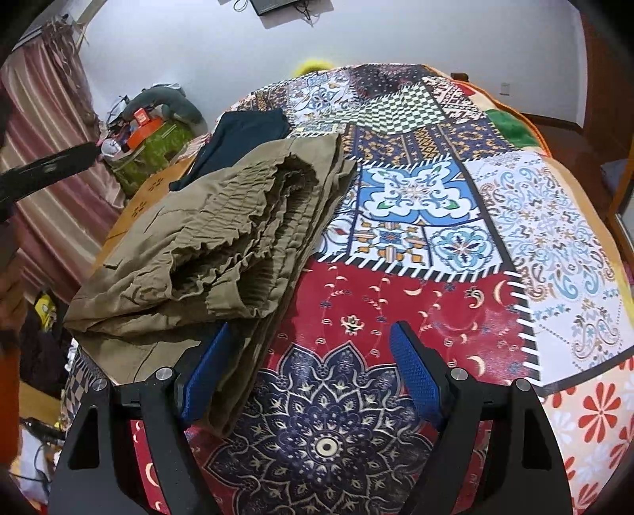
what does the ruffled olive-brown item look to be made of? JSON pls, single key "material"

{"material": "fabric"}

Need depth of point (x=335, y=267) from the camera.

17.7 cm

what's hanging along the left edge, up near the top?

It's a striped curtain in pinkish and beige tones.

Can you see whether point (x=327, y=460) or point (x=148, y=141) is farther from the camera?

point (x=148, y=141)

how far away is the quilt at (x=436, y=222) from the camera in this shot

21.6 cm

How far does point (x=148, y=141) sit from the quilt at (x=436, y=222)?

164.7 cm

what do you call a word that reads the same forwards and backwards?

a palindrome

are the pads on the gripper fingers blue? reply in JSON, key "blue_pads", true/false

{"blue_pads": true}

